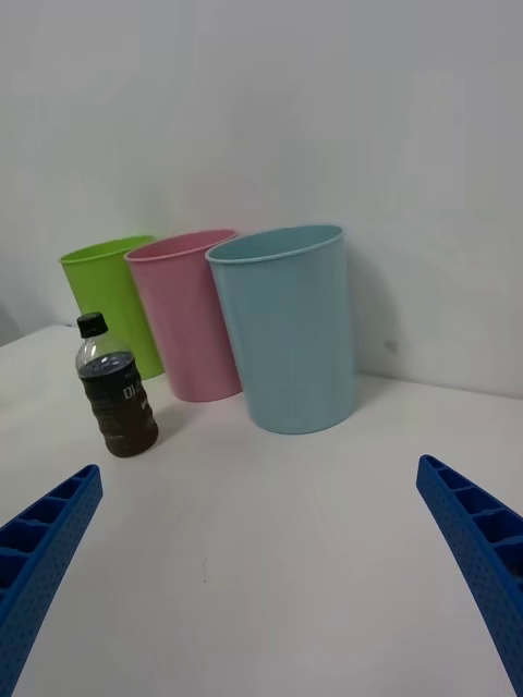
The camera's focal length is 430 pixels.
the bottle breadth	0.065 m
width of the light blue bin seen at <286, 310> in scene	0.139 m
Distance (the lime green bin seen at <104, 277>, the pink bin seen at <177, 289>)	0.171 m
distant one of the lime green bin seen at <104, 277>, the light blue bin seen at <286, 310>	the lime green bin
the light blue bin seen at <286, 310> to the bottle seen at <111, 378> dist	0.216 m
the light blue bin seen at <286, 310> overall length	0.266 m
